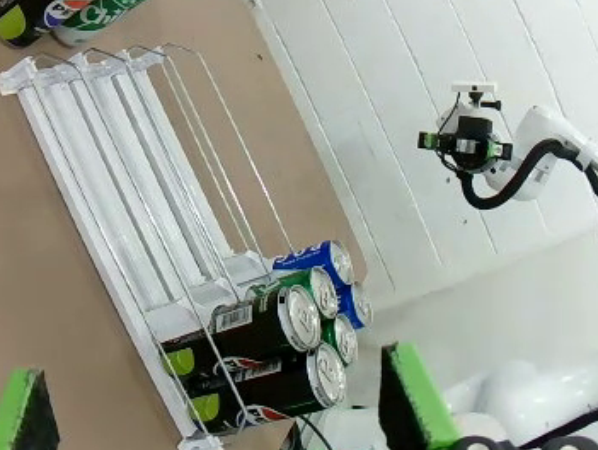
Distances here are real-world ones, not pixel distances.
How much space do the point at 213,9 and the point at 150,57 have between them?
324mm

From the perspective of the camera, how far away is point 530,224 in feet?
6.662

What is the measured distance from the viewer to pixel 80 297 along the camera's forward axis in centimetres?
48.1

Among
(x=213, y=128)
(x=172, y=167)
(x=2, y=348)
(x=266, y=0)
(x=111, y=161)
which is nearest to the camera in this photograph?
(x=2, y=348)

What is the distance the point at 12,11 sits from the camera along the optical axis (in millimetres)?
460

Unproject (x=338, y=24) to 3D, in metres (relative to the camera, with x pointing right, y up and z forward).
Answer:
(0.142, 0.676, 2.022)

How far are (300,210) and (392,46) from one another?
1.220 meters

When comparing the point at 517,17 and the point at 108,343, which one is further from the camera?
the point at 517,17

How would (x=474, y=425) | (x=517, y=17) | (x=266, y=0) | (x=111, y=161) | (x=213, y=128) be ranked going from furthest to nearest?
1. (x=266, y=0)
2. (x=517, y=17)
3. (x=474, y=425)
4. (x=213, y=128)
5. (x=111, y=161)

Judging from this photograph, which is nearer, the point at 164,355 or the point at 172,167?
the point at 164,355

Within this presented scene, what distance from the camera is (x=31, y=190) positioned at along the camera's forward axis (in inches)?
18.35

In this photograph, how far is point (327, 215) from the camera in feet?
3.533

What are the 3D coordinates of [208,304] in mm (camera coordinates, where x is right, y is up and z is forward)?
(-89, -79, 608)

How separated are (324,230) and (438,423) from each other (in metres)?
0.904

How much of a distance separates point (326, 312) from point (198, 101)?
0.364 metres

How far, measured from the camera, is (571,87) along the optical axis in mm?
1874

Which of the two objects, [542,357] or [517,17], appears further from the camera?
[542,357]

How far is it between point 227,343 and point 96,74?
29.8 centimetres

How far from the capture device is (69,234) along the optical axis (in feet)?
1.608

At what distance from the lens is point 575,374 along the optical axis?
0.900m

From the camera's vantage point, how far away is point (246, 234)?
0.774 m

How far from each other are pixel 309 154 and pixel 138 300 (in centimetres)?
61.2

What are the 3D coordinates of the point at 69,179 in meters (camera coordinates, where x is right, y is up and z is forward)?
(-0.194, 0.037, 0.498)
